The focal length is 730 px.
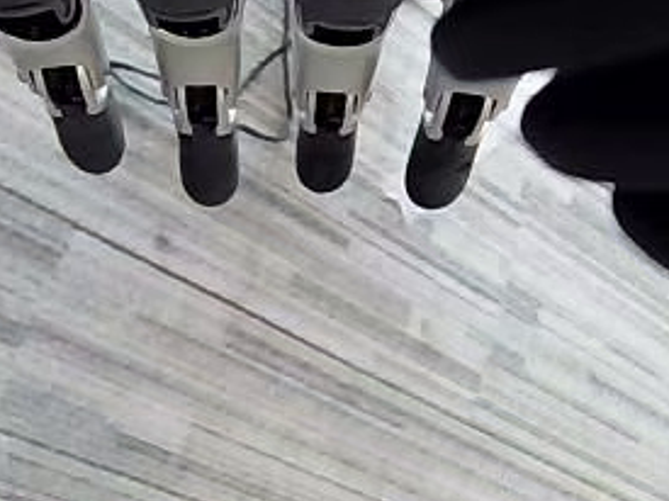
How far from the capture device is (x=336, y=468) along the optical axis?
0.694 m

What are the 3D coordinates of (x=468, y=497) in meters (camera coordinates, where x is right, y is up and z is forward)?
(0.143, -0.266, 0.780)

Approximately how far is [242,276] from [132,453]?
18.7cm

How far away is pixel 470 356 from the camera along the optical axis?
0.812 meters

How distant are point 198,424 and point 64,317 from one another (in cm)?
14.8

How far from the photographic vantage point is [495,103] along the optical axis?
0.125m

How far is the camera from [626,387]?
0.945 meters

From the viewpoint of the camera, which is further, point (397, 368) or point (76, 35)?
point (397, 368)

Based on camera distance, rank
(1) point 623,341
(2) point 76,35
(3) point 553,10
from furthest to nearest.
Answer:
1. (1) point 623,341
2. (2) point 76,35
3. (3) point 553,10

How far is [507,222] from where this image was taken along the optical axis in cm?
87.4

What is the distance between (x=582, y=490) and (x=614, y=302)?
23.8 cm

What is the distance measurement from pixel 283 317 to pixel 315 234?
90mm

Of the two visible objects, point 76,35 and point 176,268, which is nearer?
point 76,35

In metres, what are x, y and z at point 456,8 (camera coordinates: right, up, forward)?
(0.010, 0.021, 0.068)

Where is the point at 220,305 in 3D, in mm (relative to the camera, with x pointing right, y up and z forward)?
(-104, -50, 652)

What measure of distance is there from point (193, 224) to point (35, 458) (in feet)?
0.786

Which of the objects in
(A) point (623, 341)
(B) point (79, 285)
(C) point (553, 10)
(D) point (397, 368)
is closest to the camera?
(C) point (553, 10)

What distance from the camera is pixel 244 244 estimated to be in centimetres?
67.7

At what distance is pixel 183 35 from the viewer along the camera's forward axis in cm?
12.9

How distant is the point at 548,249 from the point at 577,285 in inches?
2.48

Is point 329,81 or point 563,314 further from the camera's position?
point 563,314

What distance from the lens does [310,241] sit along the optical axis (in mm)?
718

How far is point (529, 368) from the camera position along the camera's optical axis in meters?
0.858
